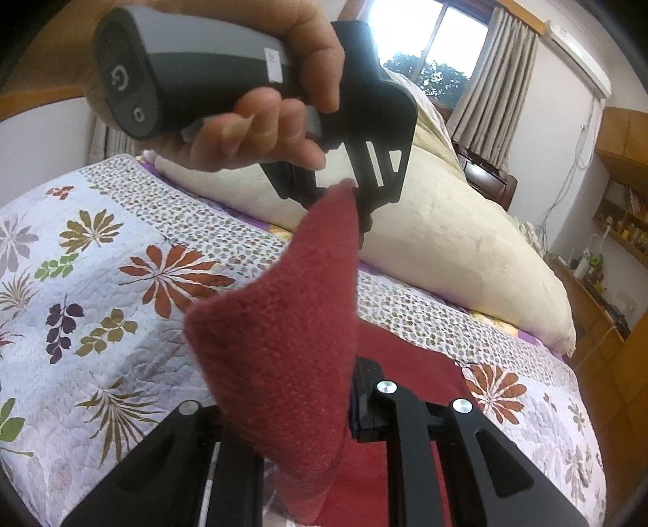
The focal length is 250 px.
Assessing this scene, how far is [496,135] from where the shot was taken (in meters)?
1.225

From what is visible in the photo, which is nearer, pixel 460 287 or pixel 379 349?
pixel 379 349

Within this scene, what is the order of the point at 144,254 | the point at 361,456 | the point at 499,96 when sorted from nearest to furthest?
1. the point at 361,456
2. the point at 144,254
3. the point at 499,96

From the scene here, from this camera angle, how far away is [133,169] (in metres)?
0.474

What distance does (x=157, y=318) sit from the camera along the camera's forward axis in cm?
26.5

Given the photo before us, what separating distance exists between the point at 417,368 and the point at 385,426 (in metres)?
0.347

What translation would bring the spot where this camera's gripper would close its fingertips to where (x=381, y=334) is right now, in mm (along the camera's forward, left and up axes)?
(269, -94, -61)

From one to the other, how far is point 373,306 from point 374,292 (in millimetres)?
42

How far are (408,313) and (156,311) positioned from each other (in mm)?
450

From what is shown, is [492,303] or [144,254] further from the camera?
[492,303]

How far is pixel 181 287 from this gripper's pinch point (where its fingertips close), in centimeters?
28.4

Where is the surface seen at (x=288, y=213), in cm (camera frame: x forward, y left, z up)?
(51.4, 7.6, 13.4)

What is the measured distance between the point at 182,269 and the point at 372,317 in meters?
0.336

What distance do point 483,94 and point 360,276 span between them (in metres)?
1.696

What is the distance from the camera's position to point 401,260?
52.6cm

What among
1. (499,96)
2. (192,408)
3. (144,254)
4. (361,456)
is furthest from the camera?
(499,96)

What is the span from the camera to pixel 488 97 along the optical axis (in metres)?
1.082

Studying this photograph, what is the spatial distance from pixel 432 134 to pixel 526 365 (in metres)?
0.776

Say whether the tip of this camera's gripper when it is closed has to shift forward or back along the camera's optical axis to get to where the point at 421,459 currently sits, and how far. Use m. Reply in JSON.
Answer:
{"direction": "back", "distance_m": 0.084}

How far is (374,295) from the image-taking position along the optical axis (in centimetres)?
49.1

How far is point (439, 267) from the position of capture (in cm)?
51.6

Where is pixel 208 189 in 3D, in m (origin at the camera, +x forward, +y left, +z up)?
(0.507, 0.267, 0.199)

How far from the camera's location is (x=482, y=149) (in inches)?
52.04

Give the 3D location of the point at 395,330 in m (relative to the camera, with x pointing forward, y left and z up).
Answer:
(0.438, -0.132, -0.101)

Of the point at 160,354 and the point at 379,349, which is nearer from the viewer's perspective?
the point at 160,354

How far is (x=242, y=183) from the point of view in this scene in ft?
1.617

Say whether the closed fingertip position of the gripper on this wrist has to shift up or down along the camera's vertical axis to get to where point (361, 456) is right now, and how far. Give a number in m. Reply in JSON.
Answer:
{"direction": "down", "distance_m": 0.157}
